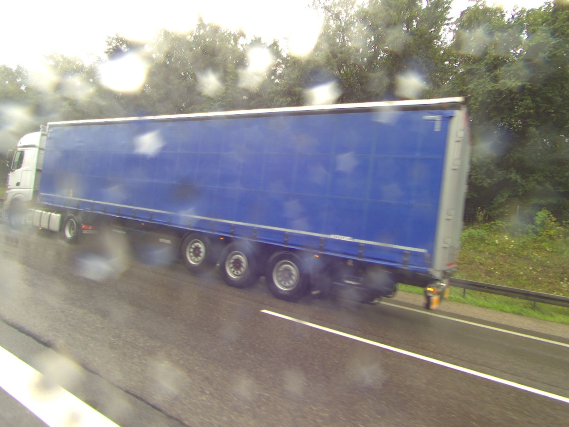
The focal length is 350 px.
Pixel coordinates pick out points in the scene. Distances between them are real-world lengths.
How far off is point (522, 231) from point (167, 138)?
14.5 metres

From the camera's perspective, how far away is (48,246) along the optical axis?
10.1 m

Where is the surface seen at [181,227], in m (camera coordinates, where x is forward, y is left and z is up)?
(8.74, 2.58, -0.33)

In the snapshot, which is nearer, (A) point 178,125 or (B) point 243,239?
(B) point 243,239

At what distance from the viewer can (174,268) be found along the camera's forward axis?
8.93 m

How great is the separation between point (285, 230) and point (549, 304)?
9.70 m

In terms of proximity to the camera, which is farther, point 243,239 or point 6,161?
point 6,161

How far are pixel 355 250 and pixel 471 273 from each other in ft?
6.26

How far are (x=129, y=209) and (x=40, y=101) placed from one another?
3929 centimetres

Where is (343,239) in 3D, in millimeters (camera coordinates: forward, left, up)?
(6636, -1103, -475)

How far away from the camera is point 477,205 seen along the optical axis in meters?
5.63

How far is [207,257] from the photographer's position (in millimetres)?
8434

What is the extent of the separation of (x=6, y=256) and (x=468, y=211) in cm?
964

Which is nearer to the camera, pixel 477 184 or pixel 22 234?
pixel 477 184

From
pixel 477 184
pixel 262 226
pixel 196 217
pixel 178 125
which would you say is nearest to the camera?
pixel 477 184

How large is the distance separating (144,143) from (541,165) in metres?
18.0

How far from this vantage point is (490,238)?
47.8 feet

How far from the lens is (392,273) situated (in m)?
6.46

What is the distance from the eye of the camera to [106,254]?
10060 mm

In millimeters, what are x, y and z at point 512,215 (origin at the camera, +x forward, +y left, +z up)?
(17628, -11334, -113)

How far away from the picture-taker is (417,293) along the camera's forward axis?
24.7 feet

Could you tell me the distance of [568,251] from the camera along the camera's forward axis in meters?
13.2

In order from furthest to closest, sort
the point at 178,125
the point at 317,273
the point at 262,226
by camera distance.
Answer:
the point at 178,125 → the point at 262,226 → the point at 317,273
